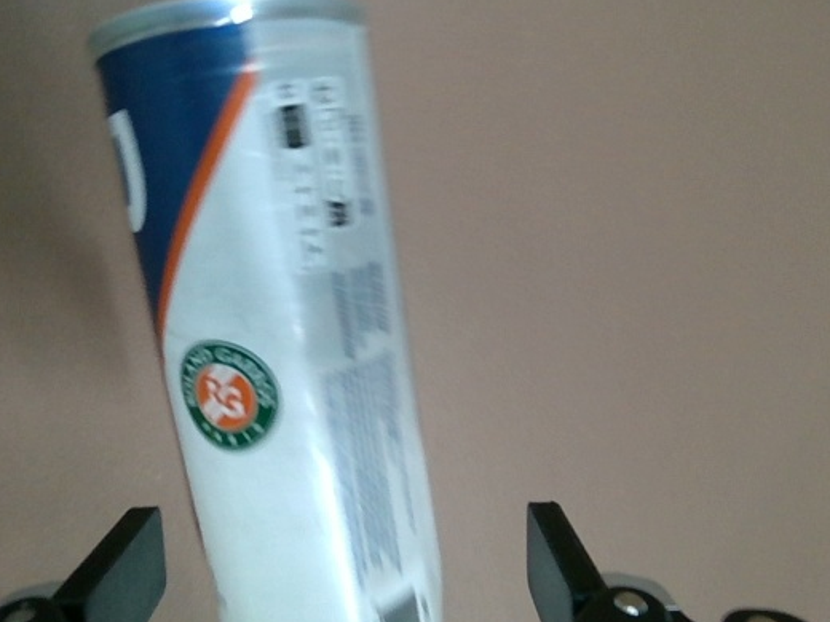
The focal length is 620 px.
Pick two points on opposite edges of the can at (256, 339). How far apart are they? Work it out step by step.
Real size ≈ 6.3 cm
Opposite edges: (161, 353), (403, 320)
Size in pixels = sqrt((403 - 161)^2 + (353 - 320)^2) = 244 px
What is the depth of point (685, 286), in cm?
26.6
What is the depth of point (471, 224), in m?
0.237
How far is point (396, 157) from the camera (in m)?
0.225
